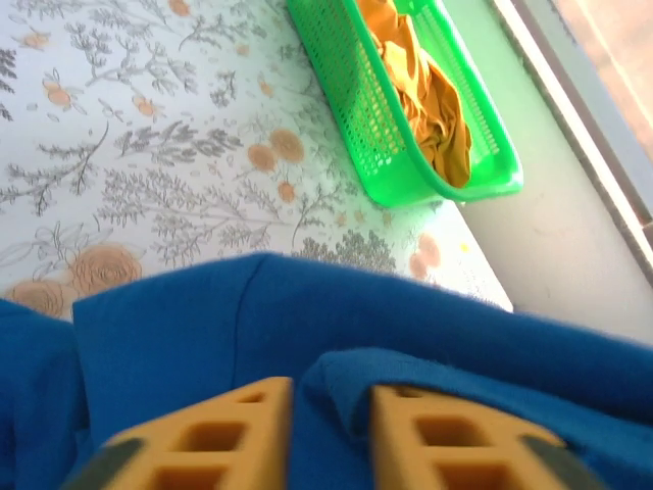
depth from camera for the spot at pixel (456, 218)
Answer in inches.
22.6
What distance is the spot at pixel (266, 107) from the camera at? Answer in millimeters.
403
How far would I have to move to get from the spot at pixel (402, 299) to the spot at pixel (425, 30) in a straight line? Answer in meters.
0.590
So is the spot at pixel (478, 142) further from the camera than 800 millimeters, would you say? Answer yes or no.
No.
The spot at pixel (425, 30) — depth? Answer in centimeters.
58.9
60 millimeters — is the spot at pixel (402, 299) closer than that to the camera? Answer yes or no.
No.
